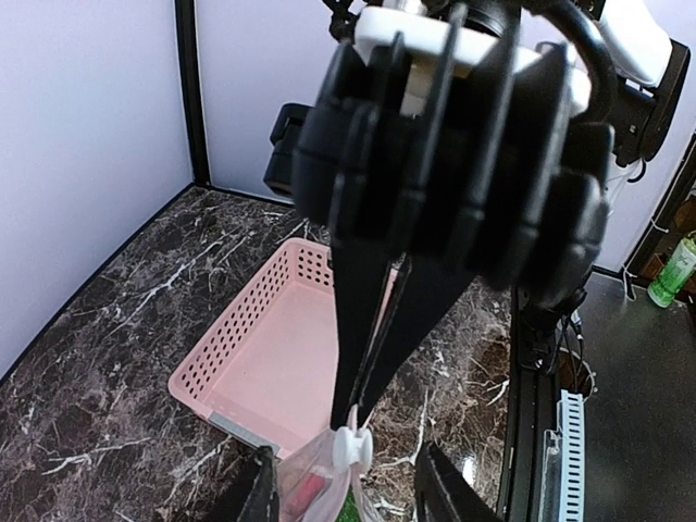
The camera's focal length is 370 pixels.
Query: camera to point (165, 294) distance pls
Result: 22.2 inches
Query: For the log: distance between point (225, 14) and point (268, 132)?
Result: 10.7 inches
Query: What depth would a depth sensor at the camera report for point (91, 336)?
Result: 19.1 inches
Query: What distance is point (449, 299) from the camera at?
Result: 4.1 inches
Query: distance camera point (472, 402)
Result: 18.0 inches
Query: From the camera, how far is point (225, 14)?
Result: 23.9 inches
